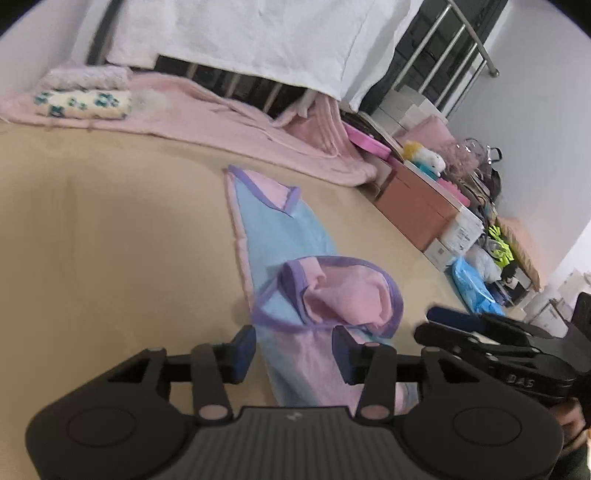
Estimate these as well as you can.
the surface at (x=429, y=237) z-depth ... 0.54 meters
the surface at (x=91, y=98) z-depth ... 0.27 meters
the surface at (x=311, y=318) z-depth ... 0.21 meters
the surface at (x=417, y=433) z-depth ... 0.05 meters
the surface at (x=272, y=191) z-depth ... 0.39 meters
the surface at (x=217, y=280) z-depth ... 0.22 meters
